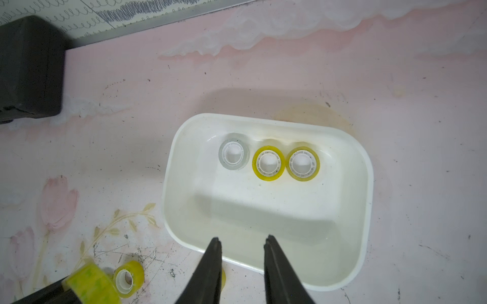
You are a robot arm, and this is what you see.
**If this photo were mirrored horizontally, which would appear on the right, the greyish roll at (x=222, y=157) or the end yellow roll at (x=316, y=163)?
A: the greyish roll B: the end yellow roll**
A

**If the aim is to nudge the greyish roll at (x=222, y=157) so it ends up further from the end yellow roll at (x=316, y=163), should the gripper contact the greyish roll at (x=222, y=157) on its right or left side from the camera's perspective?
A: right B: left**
A

